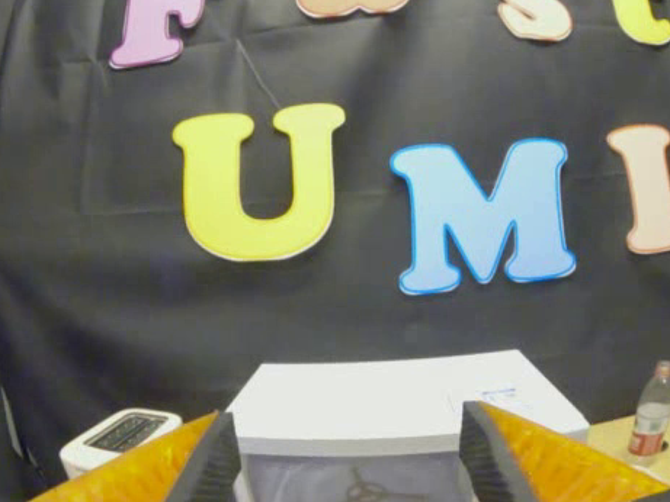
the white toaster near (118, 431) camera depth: 64 cm.
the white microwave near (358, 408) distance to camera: 55 cm.
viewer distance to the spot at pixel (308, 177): 89 cm.
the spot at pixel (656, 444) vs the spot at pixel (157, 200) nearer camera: The spot at pixel (656, 444).
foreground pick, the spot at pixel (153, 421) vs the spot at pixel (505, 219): The spot at pixel (153, 421).
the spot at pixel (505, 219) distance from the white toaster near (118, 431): 83 cm.
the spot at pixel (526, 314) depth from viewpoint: 88 cm.
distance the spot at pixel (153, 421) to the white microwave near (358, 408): 38 cm.
